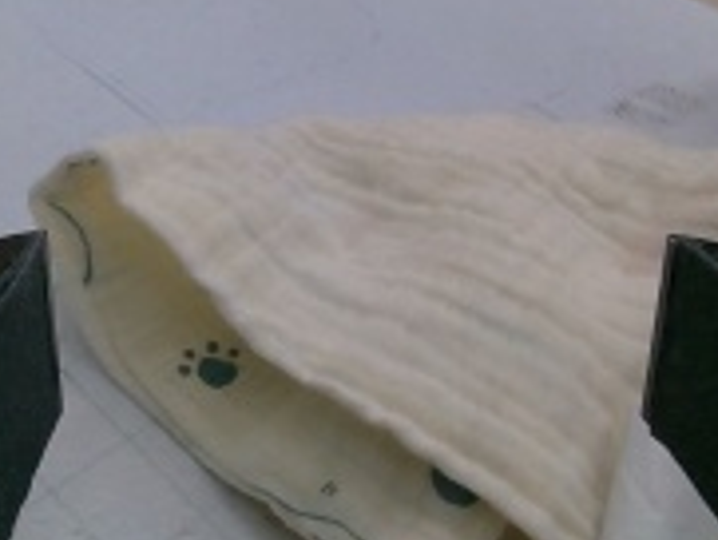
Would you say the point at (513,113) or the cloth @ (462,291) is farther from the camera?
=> the point at (513,113)
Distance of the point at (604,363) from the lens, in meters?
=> about 0.175 m
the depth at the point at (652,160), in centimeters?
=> about 23.3 cm
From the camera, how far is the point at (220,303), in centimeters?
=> about 17.0 cm
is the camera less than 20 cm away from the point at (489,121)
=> no
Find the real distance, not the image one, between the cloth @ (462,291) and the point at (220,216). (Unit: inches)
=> about 2.1 in
